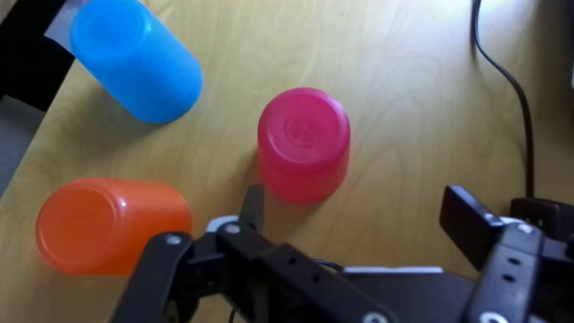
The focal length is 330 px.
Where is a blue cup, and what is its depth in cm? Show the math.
Position in the image: (139, 62)
Opposite edges: (105, 88), (166, 27)
Span in pixels = √((166 − 105)² + (88 − 27)²) = 86 px
Physical span ≈ 6.3 cm
Depth = focal length × physical span / span in pixels = 330 × 6.3 / 86 = 24.2 cm
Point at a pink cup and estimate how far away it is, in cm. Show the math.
Position in the image: (304, 144)
Opposite edges: (257, 147), (349, 147)
Span in pixels = 349 − 257 = 92 px
Physical span ≈ 5.5 cm
Depth = focal length × physical span / span in pixels = 330 × 5.5 / 92 = 19.7 cm
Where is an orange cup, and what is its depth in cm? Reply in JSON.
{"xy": [111, 227], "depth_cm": 18.9}
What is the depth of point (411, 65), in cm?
29.5
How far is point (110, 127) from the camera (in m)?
0.292
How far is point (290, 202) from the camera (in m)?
0.274
